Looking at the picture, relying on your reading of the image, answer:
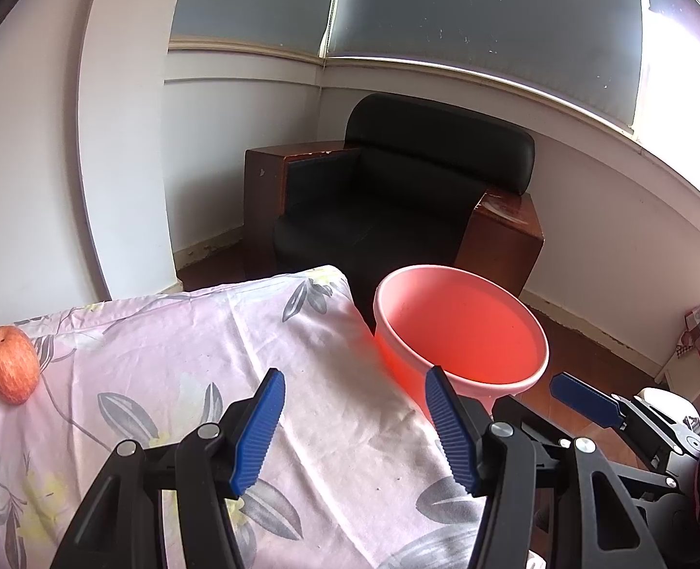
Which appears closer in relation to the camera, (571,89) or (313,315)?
(313,315)

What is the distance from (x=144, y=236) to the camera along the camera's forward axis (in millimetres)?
792

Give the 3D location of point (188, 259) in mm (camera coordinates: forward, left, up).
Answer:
(1215, 730, 118)

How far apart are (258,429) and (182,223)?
1.31 m

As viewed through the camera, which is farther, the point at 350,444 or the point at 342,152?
the point at 342,152

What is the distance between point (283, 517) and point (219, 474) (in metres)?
0.16

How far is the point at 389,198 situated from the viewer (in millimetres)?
1154

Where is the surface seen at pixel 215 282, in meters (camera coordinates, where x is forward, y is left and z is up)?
(1.145, 0.553, 0.012)

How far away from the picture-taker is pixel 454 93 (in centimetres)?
105.9

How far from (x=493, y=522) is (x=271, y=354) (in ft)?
0.90

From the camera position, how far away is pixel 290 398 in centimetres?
25.2

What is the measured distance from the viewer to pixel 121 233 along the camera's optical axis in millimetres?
711

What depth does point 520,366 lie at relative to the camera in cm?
32.4

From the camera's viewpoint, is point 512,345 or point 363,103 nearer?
point 512,345

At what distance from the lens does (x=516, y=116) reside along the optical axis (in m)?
0.96

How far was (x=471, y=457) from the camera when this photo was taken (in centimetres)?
6.6

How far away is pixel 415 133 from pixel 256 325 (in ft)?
3.56
